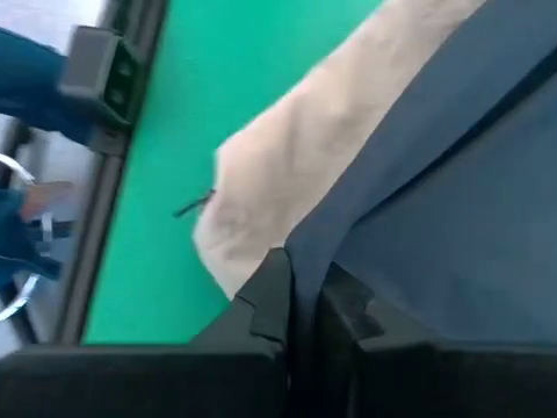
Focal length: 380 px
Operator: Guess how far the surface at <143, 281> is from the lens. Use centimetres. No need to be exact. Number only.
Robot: 24
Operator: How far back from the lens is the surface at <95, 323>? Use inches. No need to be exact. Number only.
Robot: 9
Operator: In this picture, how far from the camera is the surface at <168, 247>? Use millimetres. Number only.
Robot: 246
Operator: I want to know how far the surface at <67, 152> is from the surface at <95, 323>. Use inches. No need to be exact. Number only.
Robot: 34
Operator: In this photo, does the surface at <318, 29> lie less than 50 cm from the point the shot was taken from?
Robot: Yes
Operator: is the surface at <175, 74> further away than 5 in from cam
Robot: Yes
